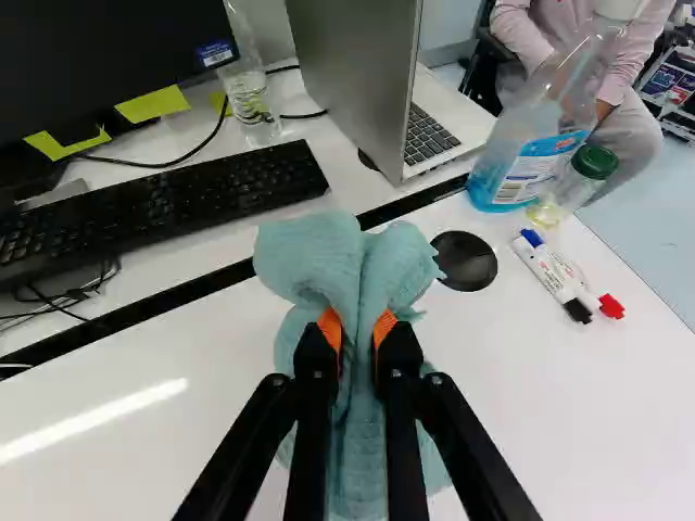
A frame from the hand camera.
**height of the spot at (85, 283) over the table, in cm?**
1.5 cm

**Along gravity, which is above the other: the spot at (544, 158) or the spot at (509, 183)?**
the spot at (544, 158)

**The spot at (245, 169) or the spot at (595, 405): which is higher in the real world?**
the spot at (245, 169)

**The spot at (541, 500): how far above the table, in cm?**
0.0 cm

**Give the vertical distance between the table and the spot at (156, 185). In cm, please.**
3.0 cm

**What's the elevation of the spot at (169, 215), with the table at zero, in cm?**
3.1 cm

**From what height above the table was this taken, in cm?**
29.2 cm

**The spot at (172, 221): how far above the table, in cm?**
3.2 cm

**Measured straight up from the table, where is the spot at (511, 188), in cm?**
4.9 cm

